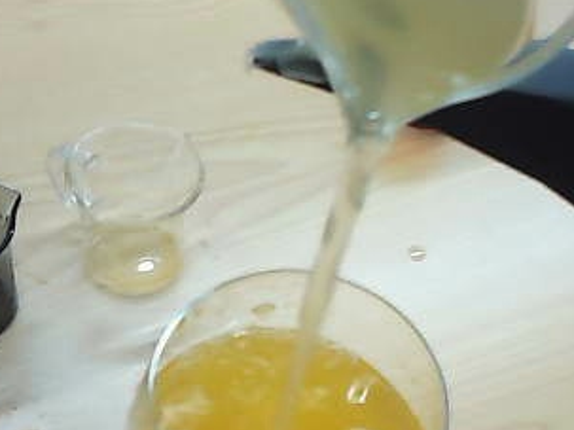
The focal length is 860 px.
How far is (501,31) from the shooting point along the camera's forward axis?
145 millimetres

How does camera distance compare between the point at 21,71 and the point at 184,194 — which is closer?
the point at 184,194

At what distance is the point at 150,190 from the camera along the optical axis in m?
0.472

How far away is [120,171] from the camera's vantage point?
1.565 ft

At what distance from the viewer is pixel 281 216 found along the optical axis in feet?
1.557

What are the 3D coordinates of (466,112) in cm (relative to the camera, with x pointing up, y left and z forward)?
(1.9, -3.4, 16.2)

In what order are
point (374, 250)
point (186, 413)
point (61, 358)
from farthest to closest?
point (374, 250) > point (61, 358) > point (186, 413)

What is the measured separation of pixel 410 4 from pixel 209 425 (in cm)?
10.7

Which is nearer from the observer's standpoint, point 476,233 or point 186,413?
point 186,413

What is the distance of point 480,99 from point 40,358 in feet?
0.956

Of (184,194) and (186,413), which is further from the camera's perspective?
(184,194)

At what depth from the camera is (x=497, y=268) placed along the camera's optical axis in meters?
0.476

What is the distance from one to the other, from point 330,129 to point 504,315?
156mm

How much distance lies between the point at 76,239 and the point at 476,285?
0.695ft

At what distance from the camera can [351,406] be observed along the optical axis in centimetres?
21.0

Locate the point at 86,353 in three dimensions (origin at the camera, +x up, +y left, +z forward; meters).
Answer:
(-0.064, 0.093, 0.402)

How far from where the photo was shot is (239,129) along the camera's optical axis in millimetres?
514

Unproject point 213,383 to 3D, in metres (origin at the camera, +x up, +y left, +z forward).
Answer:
(-0.041, 0.018, 0.206)

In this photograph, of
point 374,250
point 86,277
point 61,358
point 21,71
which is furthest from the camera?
point 21,71

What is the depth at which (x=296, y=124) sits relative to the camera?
0.524 m

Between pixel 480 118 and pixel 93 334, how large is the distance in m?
0.287

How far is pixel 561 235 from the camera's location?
1.642 ft

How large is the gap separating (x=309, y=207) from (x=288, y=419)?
0.284 metres
